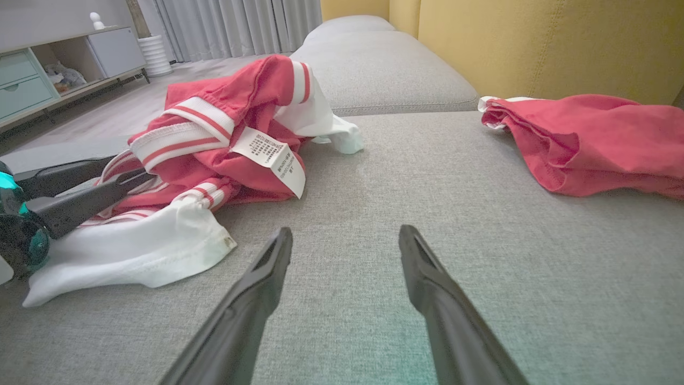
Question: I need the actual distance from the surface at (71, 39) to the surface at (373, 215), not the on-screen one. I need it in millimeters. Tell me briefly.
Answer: 2934 mm

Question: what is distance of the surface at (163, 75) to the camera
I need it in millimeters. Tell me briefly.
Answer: Somewhere near 2806 mm.

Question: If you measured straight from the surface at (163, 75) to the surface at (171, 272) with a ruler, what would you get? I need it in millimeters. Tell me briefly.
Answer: About 3420 mm, straight-line.

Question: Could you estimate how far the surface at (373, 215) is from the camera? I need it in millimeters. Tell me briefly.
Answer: 193 mm or so.

